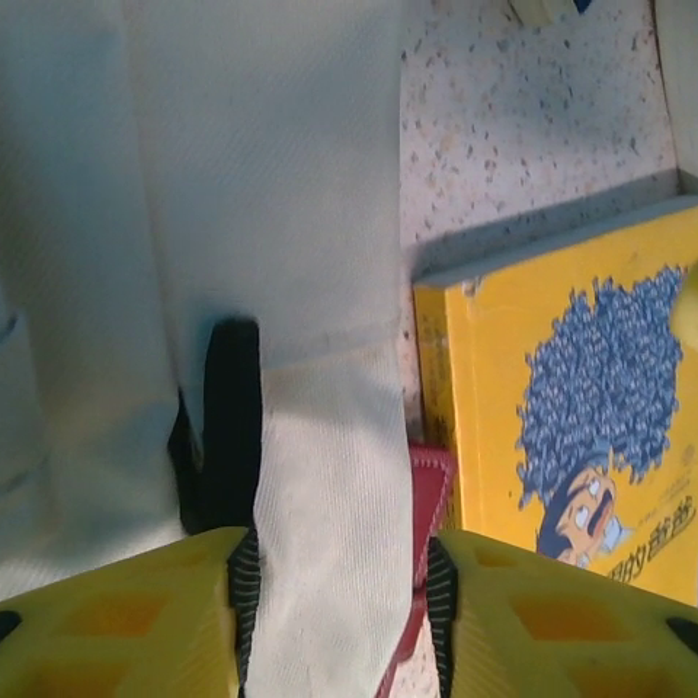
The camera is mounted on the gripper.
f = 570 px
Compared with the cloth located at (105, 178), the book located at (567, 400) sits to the right in the photo.
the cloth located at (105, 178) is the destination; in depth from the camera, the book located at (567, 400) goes closer
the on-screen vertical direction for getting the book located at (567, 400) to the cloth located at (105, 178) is up
